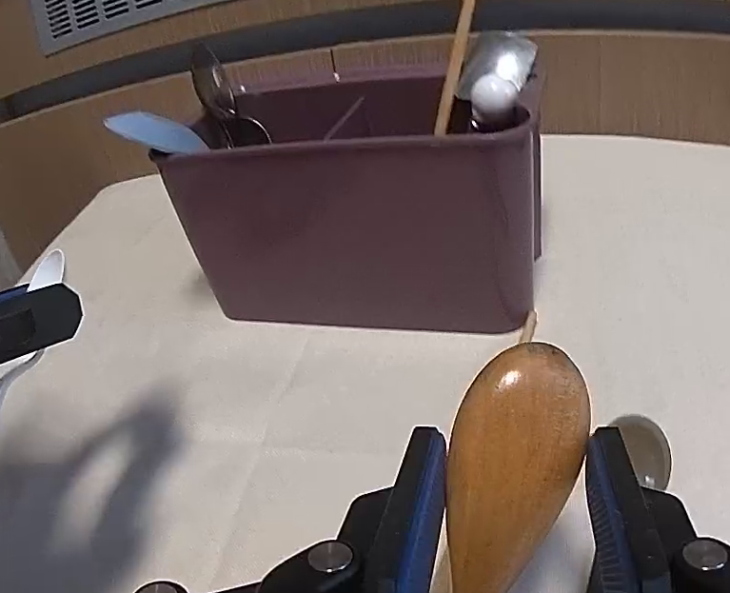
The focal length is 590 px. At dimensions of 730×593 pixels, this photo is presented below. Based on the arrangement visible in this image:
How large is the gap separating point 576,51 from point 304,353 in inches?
11.10

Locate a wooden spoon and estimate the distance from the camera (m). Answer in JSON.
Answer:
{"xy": [515, 448], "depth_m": 0.120}

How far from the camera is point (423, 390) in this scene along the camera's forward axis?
0.261 metres

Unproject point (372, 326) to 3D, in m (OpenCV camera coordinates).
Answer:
(0.004, 0.015, 0.300)

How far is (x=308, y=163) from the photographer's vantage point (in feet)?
0.804

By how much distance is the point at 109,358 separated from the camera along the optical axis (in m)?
0.332

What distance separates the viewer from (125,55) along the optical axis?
1.578ft

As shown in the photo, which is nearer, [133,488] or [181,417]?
[133,488]

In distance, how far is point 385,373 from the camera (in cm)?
27.5

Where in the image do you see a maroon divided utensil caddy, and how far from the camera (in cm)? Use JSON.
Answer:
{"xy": [367, 229], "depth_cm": 25.9}

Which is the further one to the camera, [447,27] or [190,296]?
[447,27]

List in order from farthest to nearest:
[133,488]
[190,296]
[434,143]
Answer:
[190,296] > [133,488] > [434,143]

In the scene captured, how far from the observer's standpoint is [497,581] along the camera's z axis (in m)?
0.109

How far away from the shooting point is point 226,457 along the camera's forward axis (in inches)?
10.08

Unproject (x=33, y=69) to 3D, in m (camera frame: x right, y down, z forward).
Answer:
(-0.357, -0.222, 0.505)

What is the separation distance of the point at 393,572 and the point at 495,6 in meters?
0.397

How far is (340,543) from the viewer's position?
8.5 cm

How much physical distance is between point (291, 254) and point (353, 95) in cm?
9.2

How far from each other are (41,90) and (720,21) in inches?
24.96
